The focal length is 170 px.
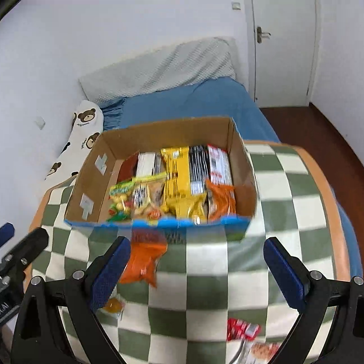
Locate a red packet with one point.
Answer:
(240,328)

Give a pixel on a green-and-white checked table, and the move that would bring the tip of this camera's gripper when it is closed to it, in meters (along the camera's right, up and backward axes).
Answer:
(295, 202), offset (0.230, 0.001, -0.184)

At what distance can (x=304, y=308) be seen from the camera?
44 mm

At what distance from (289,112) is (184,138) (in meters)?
1.871

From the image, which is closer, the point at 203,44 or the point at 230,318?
the point at 230,318

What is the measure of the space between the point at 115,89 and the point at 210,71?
891 millimetres

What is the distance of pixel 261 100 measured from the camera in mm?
1645

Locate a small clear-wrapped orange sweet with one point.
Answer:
[112,304]

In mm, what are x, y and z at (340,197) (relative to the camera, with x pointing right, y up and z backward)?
(1251, -107, -938)

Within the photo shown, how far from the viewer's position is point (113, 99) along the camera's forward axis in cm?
146.2

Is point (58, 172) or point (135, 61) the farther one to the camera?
point (135, 61)

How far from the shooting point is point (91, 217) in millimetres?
338

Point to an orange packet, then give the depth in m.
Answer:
(141, 263), 0.280 m

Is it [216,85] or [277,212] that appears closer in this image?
[277,212]

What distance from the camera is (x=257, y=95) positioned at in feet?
5.238

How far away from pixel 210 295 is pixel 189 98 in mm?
1289

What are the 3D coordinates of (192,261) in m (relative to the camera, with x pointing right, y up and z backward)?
(0.018, -0.145, -0.296)

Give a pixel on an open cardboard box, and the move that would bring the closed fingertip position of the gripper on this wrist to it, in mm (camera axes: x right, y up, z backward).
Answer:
(91, 174), offset (-219, 62, -231)

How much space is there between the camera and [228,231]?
24.9 cm

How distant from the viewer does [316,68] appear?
1181 millimetres

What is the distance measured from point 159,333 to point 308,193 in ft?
1.437

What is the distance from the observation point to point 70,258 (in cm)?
32.7
